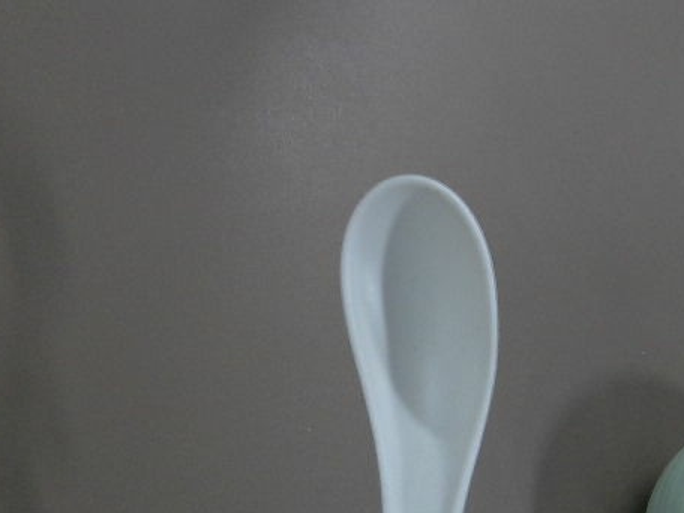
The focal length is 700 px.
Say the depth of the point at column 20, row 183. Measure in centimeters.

28.4

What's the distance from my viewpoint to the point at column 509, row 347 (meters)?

0.334

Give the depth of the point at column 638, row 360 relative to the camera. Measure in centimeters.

35.6

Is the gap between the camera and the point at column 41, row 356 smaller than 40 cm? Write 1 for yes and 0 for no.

1

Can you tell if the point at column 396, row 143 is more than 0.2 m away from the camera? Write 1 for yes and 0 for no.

1

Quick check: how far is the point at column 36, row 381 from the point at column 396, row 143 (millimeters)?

192

